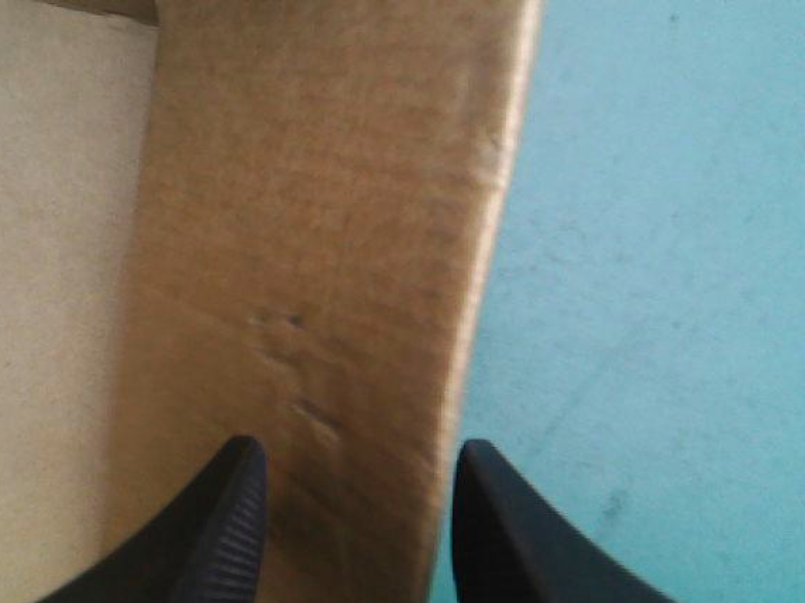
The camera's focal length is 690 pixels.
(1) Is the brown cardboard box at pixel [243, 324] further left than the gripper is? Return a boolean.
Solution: true
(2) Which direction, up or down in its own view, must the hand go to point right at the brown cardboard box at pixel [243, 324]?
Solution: Go up to aim at the brown cardboard box at pixel [243, 324].
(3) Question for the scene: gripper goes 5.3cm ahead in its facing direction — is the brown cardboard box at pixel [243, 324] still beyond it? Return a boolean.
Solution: false
